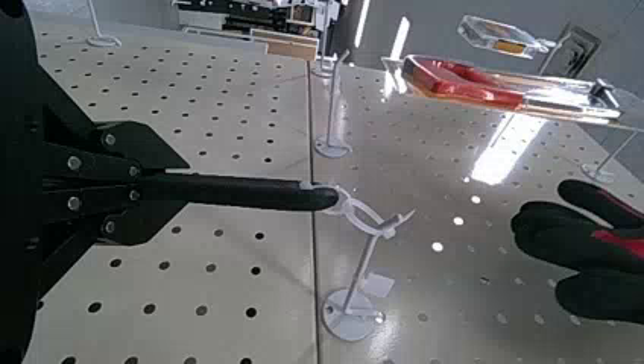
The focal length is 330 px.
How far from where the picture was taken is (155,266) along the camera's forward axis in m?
0.208

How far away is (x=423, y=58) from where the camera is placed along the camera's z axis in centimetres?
33.9

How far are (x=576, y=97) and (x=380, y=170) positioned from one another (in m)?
0.200

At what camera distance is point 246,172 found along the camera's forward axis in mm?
286

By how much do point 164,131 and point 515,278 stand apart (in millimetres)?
326

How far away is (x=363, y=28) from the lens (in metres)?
2.552

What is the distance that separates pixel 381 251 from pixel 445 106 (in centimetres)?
28.1

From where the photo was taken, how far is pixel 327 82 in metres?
0.439

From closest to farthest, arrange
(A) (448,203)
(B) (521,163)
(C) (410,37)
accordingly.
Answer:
(A) (448,203) → (B) (521,163) → (C) (410,37)

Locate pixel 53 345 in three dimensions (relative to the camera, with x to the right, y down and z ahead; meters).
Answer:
(-0.138, 0.083, 0.167)

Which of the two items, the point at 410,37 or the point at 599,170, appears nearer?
the point at 599,170

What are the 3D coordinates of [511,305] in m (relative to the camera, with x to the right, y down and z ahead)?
(0.134, 0.087, 0.233)

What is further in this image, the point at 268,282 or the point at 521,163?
the point at 521,163

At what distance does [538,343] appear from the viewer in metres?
0.216

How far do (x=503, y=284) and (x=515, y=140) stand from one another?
0.238 meters

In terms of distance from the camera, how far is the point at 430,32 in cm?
227.6

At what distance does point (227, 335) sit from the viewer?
18.5 cm

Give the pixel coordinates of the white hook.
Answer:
(365, 252)
